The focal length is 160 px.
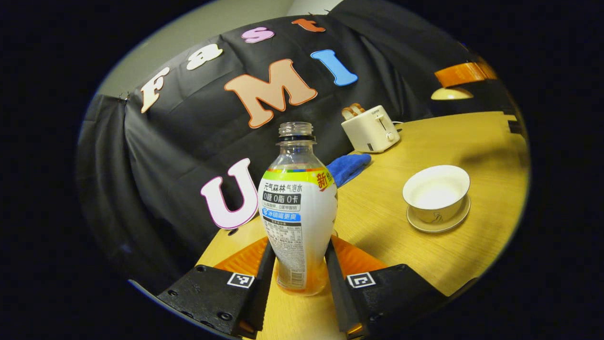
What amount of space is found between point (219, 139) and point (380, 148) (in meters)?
0.62

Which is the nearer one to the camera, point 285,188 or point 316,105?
point 285,188

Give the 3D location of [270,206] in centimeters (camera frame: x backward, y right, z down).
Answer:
(-8.5, -1.8, 2.4)

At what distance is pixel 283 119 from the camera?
63.7 cm

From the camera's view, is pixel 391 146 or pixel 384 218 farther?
pixel 391 146

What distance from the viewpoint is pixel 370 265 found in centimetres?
7.4

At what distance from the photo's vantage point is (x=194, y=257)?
1.691 ft

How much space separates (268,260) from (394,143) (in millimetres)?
504

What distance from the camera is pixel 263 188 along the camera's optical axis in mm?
90

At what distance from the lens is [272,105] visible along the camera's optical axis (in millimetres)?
610

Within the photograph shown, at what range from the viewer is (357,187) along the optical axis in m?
0.34

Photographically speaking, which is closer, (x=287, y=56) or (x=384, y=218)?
(x=384, y=218)

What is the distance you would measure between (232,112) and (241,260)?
26.47 inches

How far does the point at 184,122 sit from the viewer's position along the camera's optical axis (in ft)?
1.72

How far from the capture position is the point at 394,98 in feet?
1.97

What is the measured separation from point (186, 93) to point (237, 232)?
77.2 cm

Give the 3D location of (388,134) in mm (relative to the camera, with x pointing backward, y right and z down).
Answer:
(-397, 262, -123)
